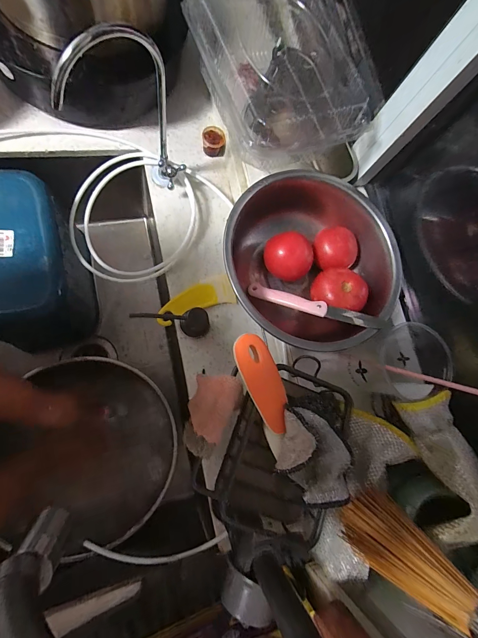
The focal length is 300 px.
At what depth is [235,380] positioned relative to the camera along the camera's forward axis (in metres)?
0.325

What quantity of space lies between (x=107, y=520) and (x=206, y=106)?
2.456 feet

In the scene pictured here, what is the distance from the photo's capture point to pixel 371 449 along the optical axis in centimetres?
36.3

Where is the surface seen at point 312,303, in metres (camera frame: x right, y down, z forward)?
(0.101, -0.022, 0.416)

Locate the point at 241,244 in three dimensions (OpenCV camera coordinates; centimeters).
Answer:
(0.4, -11.2, 45.2)

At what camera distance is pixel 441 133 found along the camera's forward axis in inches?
15.24

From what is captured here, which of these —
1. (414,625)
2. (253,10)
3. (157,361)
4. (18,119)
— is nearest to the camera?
(414,625)

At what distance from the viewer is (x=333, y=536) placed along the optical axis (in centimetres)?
37.3

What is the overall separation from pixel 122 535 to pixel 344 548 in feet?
1.142

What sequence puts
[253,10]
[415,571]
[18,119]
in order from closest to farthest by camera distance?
[415,571], [253,10], [18,119]

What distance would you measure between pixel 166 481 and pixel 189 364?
0.233 meters

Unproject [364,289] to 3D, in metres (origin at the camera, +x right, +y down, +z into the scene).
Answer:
(0.180, -0.042, 0.430)

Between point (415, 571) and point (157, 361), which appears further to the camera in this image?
point (157, 361)

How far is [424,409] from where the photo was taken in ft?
1.053

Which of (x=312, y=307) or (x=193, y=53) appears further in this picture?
(x=193, y=53)

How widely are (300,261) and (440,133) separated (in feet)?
0.779

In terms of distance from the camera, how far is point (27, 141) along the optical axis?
0.466 meters

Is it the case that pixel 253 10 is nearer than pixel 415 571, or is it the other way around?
pixel 415 571

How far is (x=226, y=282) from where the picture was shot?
1.619 feet

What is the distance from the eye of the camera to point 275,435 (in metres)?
0.327

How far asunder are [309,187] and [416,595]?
0.464 meters

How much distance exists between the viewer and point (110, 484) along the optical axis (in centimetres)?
52.6

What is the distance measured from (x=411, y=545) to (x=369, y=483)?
7.3cm
